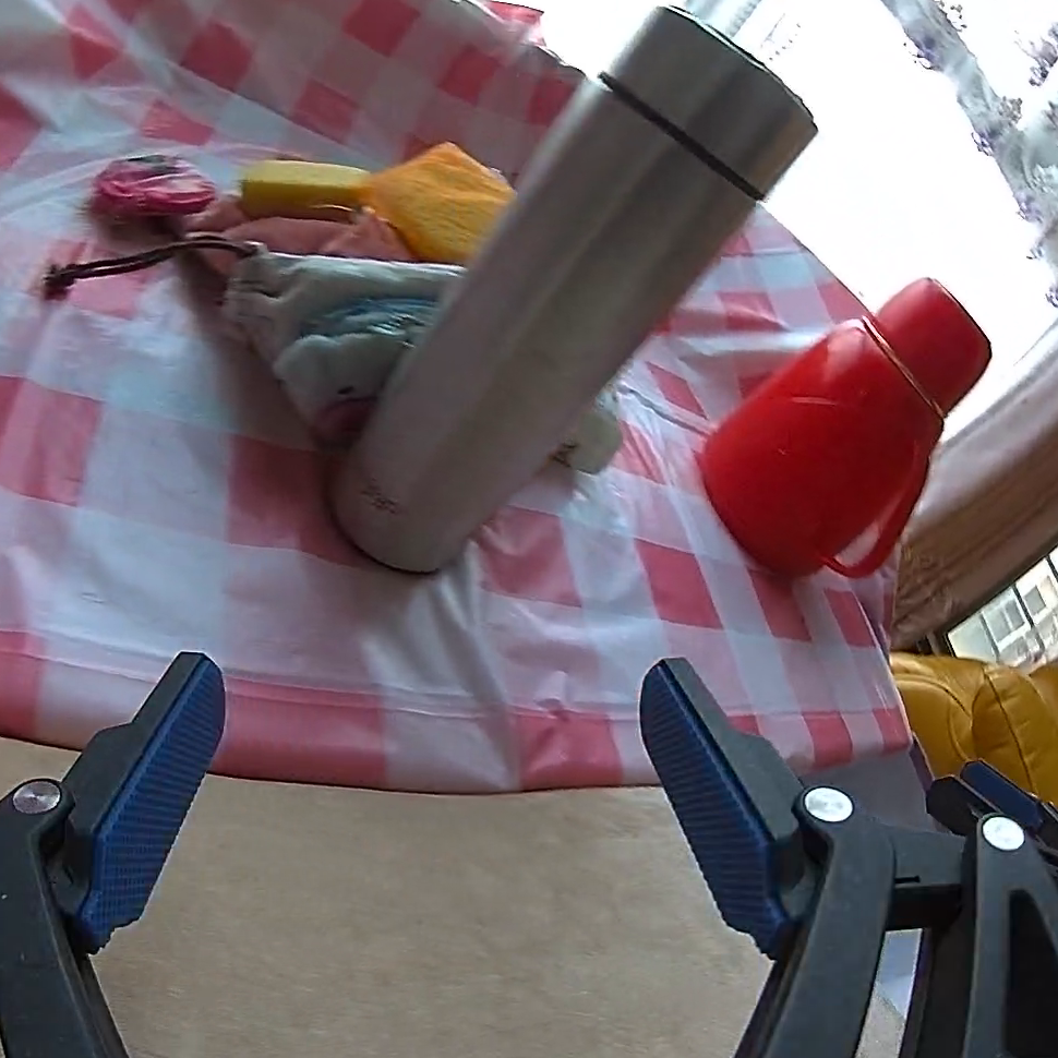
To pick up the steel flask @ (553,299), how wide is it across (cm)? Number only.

5.5

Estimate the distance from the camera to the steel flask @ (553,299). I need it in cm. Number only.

18.4

